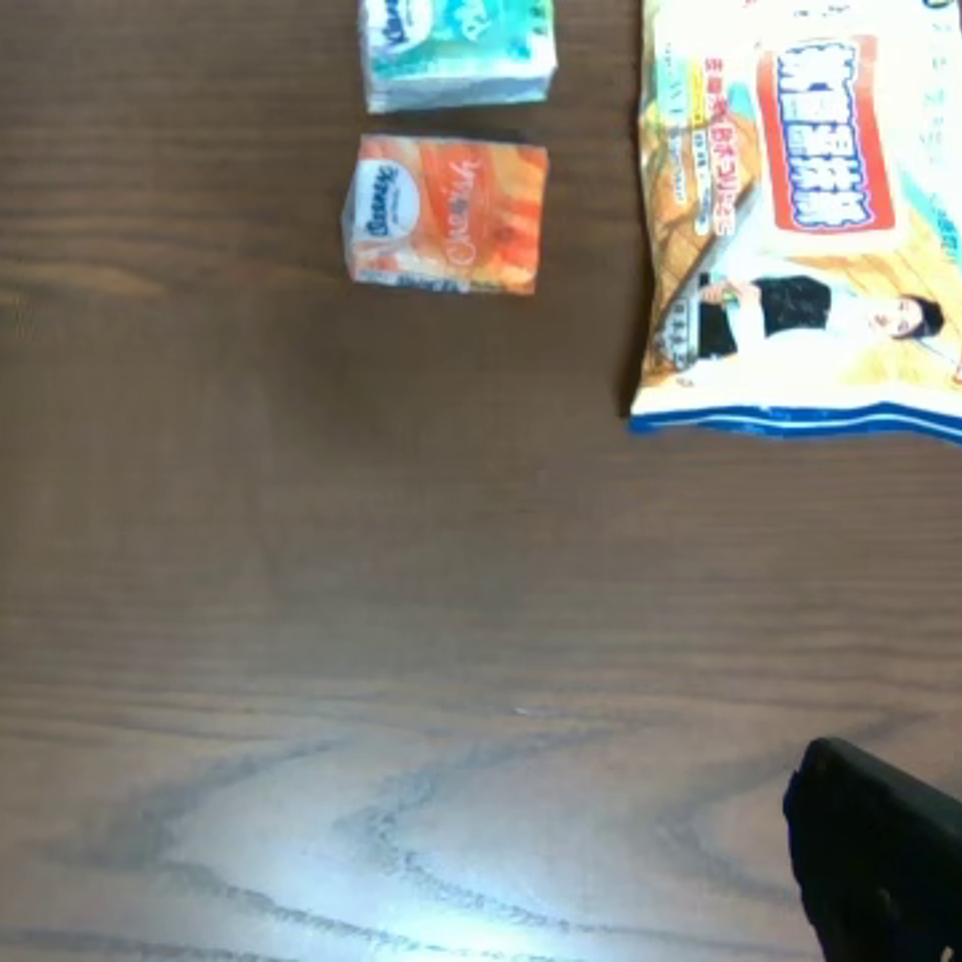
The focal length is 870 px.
- width (the orange Kleenex pack at pixel [447, 196]): 2.9 in
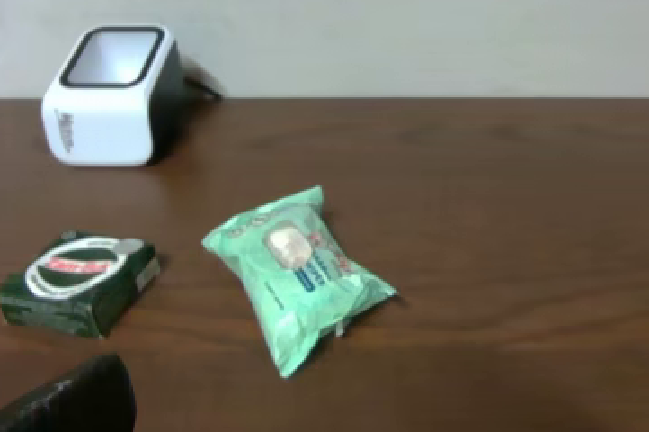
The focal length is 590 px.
- width (the dark green box at pixel [69, 296]): 2.8 in
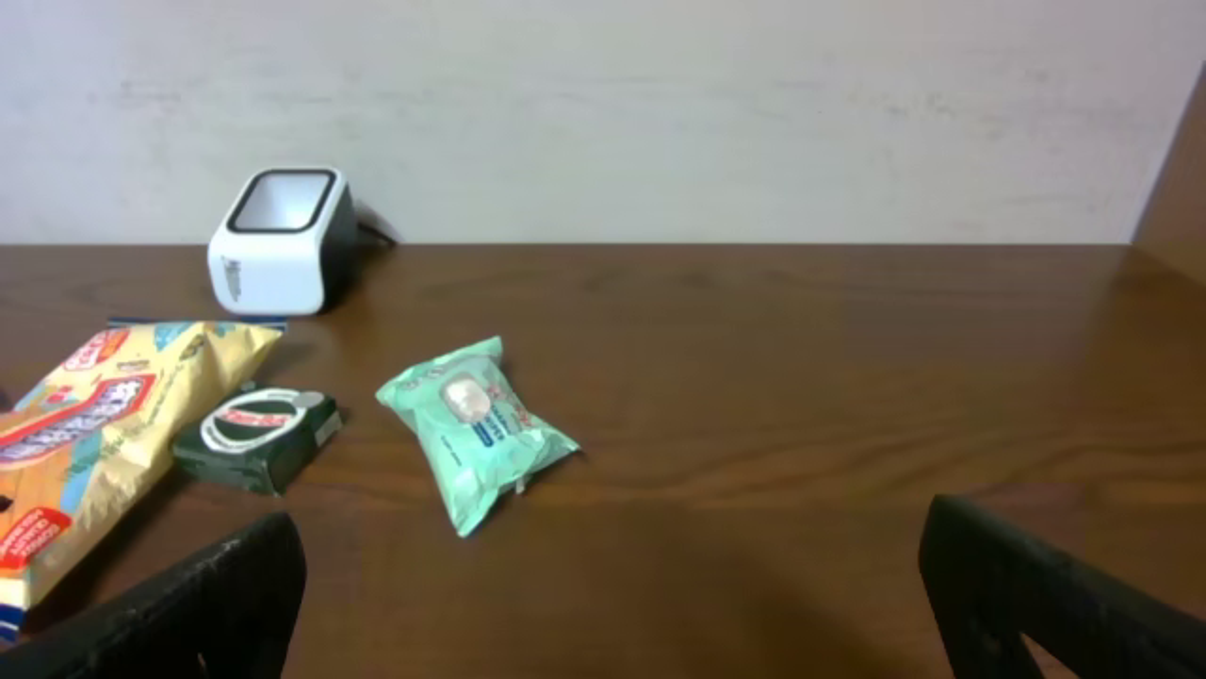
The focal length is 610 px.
- width (the small dark green packet at pixel [249, 446]): 2.4 in
